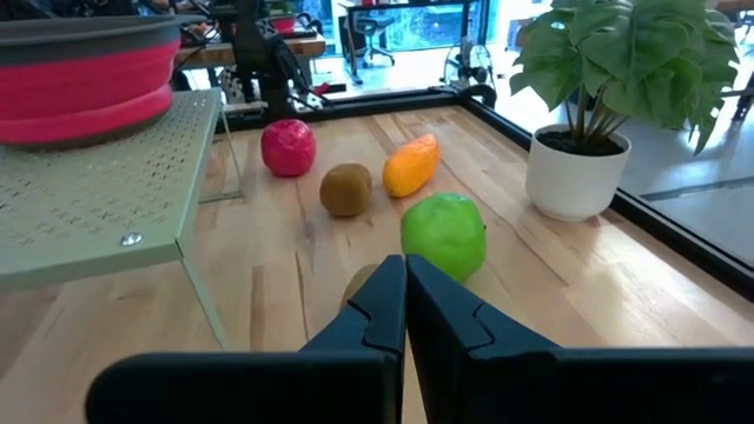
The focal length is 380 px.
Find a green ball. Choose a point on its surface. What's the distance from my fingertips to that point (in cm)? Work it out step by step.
Where the fingertips would meet: pixel (411, 275), depth ≈ 10.9 cm
Green ball: pixel (441, 223), depth ≈ 31.2 cm
Forward = object depth - fingertip depth = 31.2 - 10.9 = 20.3 cm
Right of the fingertips ≈ 4.4 cm
Down from the fingertips ≈ -0.8 cm
Straight-line distance = √(forward² + right² + down²) = √(20.3² + 4.4² + (-0.8)²) = 20.8 cm
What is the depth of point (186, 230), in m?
0.203
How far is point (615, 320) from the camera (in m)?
0.301
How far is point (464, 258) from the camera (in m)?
0.312
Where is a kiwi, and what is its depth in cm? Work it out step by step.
Pixel: (346, 181)
Edges: (319, 190), (371, 190)
Size in the image = 371 - 319 = 52 px
Actual size ≈ 5.8 cm
Distance = focal length × actual size / size in the image = 380 × 5.8 / 52 = 42.4 cm
